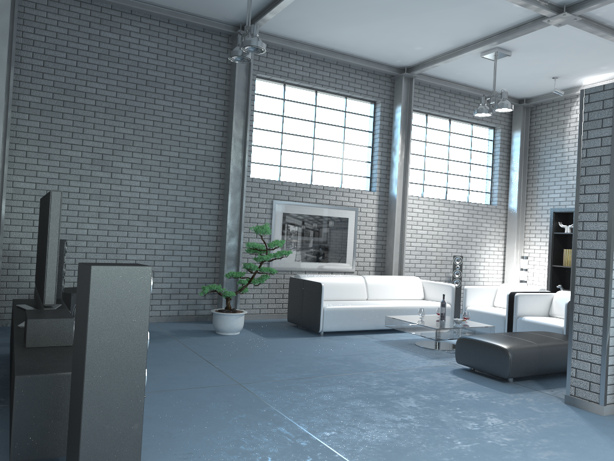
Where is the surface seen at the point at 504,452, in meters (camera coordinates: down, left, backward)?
(1.30, -1.16, -3.13)

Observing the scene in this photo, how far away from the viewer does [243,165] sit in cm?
720

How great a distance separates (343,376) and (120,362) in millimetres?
2924

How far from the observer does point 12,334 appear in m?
3.88

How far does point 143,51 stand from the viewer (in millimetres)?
6771

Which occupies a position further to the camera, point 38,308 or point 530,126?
point 530,126

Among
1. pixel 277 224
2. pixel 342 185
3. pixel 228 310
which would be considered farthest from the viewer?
pixel 342 185

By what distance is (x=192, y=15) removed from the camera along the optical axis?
6.86m

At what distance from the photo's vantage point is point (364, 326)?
6.81 m

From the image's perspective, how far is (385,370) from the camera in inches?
197

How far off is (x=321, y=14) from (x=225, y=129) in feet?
6.46

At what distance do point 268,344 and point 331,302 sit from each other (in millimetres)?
1365

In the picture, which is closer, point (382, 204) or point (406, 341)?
point (406, 341)

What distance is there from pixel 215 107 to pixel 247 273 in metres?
2.34

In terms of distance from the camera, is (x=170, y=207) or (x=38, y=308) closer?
(x=38, y=308)

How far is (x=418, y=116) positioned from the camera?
9.24 meters

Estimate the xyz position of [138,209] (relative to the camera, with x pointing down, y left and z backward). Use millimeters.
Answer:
(-264, 2142, -6773)

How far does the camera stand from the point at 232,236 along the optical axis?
23.5ft

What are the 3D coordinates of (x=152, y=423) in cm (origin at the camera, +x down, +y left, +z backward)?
(119, 95, -328)

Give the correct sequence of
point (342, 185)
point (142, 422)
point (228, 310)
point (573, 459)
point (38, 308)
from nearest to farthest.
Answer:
point (142, 422) → point (573, 459) → point (38, 308) → point (228, 310) → point (342, 185)

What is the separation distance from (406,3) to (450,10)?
57 centimetres

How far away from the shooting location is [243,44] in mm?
5495

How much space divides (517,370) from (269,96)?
16.7 feet
